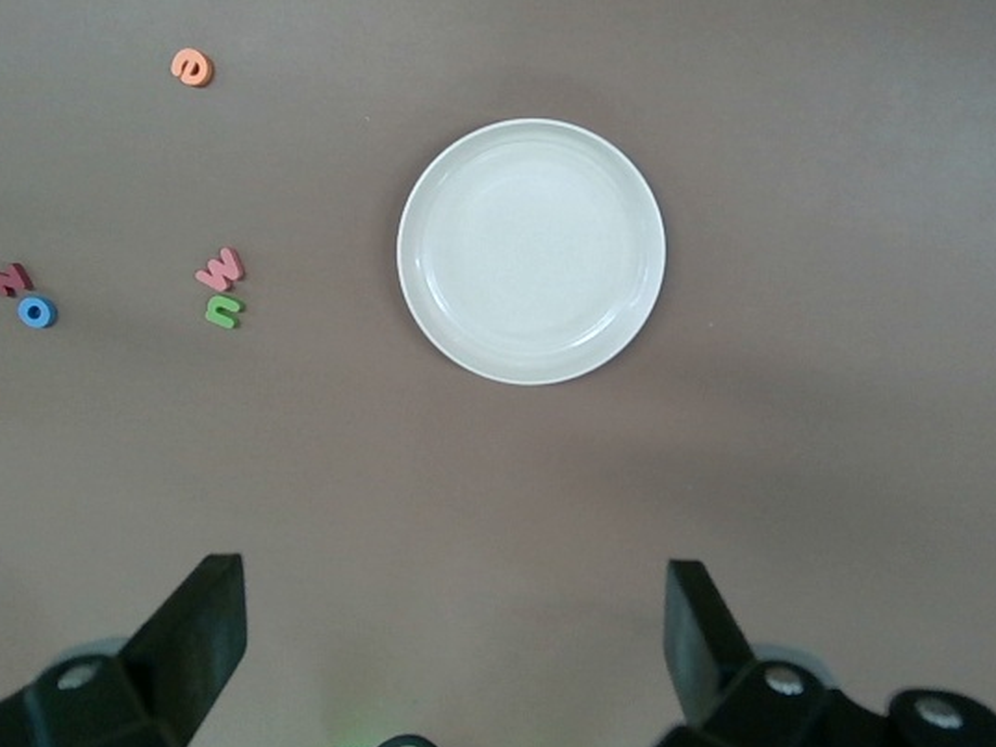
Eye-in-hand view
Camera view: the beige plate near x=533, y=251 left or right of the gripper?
right

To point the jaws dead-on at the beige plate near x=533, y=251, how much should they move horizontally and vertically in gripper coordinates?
right 3.3 cm / up 6.3 cm

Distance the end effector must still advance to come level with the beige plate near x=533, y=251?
39.7 cm

